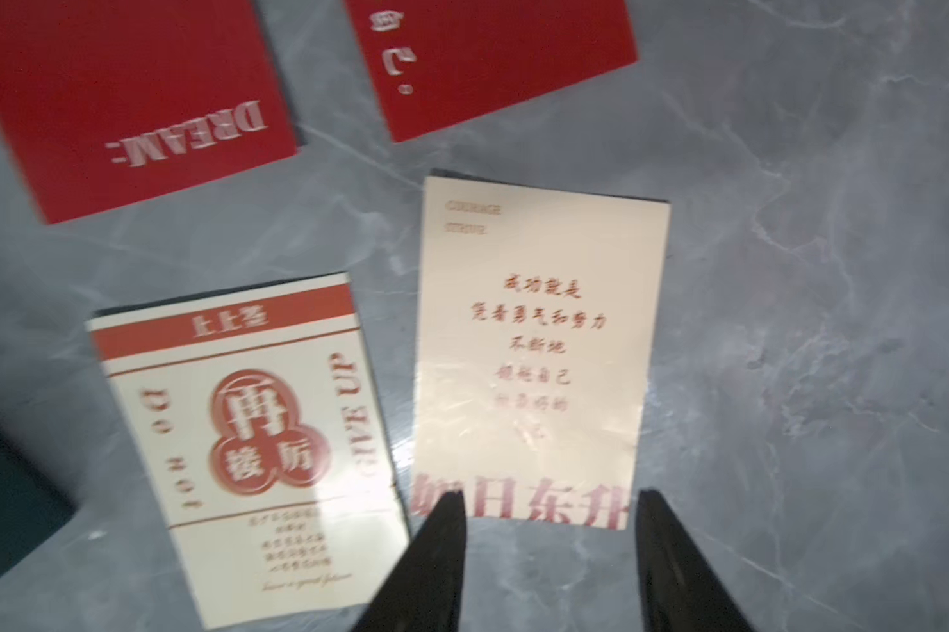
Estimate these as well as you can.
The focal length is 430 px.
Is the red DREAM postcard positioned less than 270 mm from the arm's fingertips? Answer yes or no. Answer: Yes
